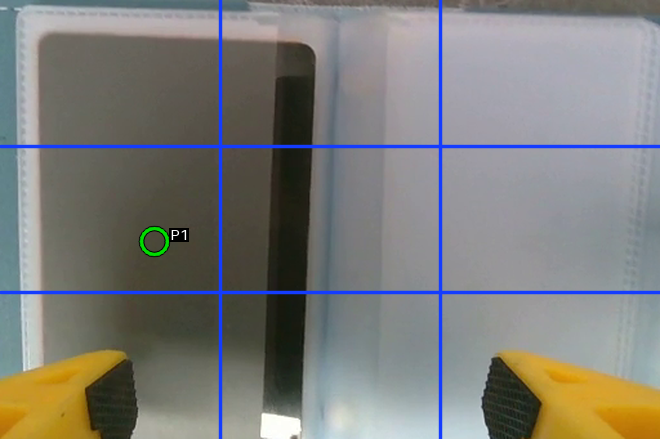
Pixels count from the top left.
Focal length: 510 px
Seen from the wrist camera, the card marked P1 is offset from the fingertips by 1.2 inches left.
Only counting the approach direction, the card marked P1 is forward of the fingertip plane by 0.7 inches.
